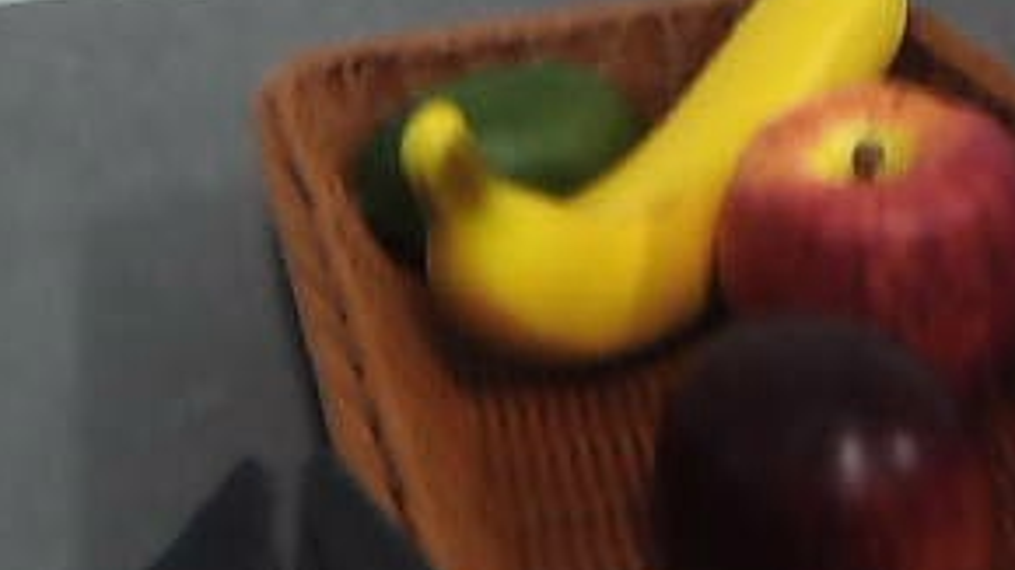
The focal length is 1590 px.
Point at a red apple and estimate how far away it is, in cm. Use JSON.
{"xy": [880, 229], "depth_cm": 33.4}
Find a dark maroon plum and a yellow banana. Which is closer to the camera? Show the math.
Dark maroon plum: pixel (827, 494), depth ≈ 27.5 cm
Yellow banana: pixel (670, 176), depth ≈ 39.6 cm
Compare the depths: 27.5 < 39.6
Answer: dark maroon plum
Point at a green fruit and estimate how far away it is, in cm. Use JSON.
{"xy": [516, 134], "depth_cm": 42.6}
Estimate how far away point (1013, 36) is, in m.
0.582
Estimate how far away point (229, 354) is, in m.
0.439
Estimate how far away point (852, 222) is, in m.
0.338
